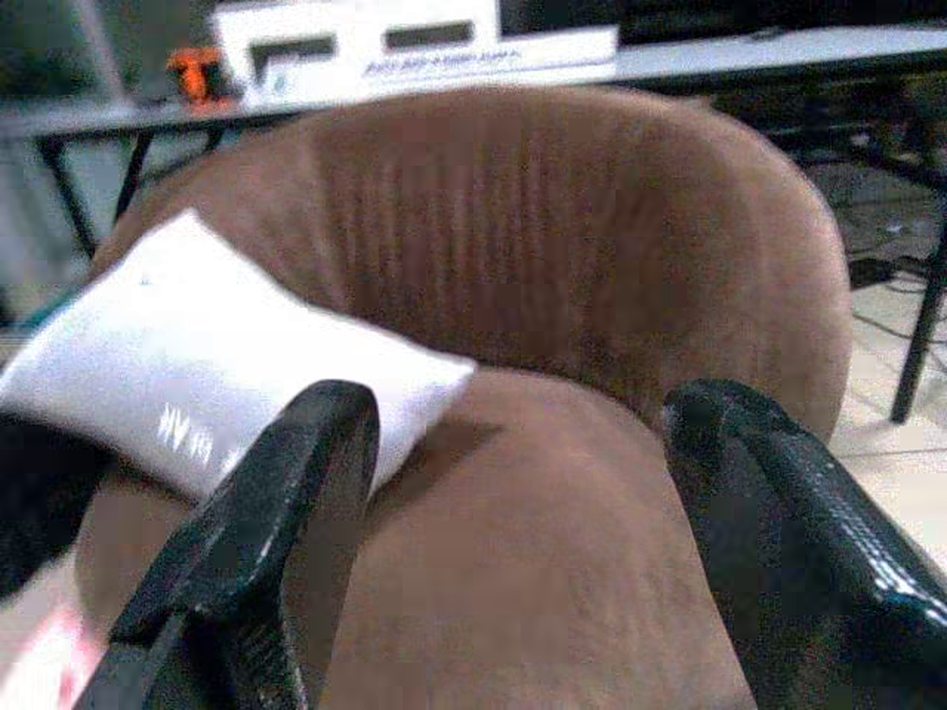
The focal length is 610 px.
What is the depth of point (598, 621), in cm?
46.8
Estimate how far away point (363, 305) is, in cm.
83.7
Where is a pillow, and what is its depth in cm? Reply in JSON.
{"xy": [182, 351], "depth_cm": 54.2}
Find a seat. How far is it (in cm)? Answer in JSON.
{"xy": [616, 247], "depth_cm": 70.0}
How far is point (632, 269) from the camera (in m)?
0.678
